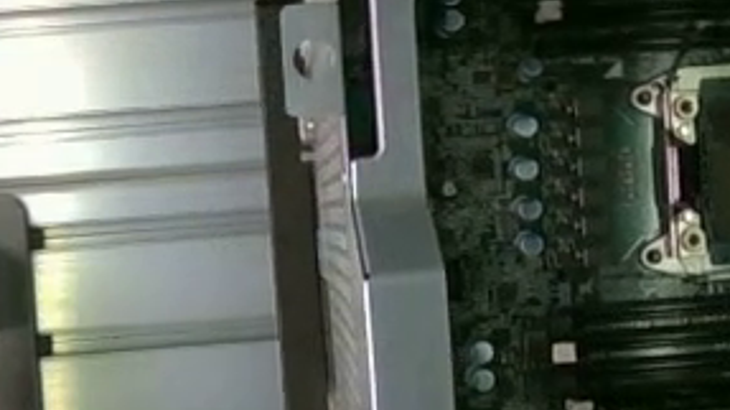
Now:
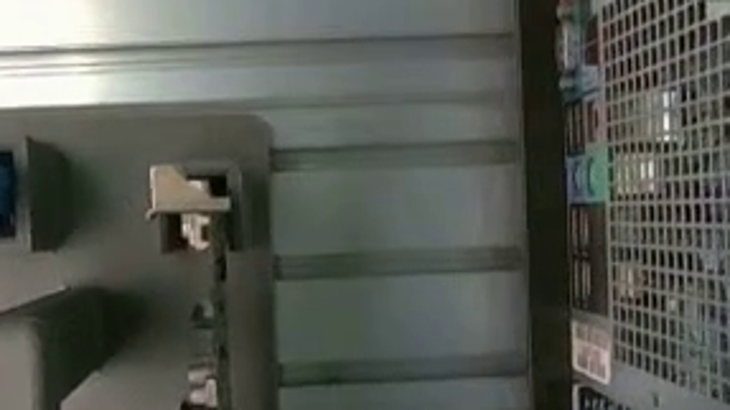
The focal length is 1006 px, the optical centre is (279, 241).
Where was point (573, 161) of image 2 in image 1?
[318, 236]
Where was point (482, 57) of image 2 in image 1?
[236, 128]
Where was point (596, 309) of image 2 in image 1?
[333, 386]
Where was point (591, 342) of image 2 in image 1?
out of view
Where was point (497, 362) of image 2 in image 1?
out of view
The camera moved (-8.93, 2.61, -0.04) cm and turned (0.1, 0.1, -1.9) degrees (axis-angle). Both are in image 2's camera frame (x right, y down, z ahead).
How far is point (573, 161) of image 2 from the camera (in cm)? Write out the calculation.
Match in image 1: (318, 236)
Lens distortion: small
Without the rotation = (318, 236) rotated by (-0.1, -0.1, 1.9) degrees = (316, 239)
Parallax in x = 316 − 573 = -257 px
Pixels from centre = 316 − 279 = 37 px
Depth = (focal length × move right − pixels from centre × move ahead) ÷ parallax = (1006 × (-8.93) − 37 × (-0.04)) ÷ (-257) = (-8983.58 − (-1.48)) ÷ (-257) = -8982.1 ÷ (-257) = 34.9 cm
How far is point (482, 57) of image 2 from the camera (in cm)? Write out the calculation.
Match in image 1: (236, 128)
Lens distortion: small
Without the rotation = (236, 128) rotated by (-0.1, -0.1, 1.9) degrees = (238, 128)
Parallax in x = 238 − 482 = -244 px
Pixels from centre = 238 − 279 = -41 px
Depth = (focal length × move right − pixels from centre × move ahead) ÷ parallax = (1006 × (-8.93) − (-41) × (-0.04)) ÷ (-244) = (-8983.58 − 1.64) ÷ (-244) = -8985.22 ÷ (-244) = 36.8 cm
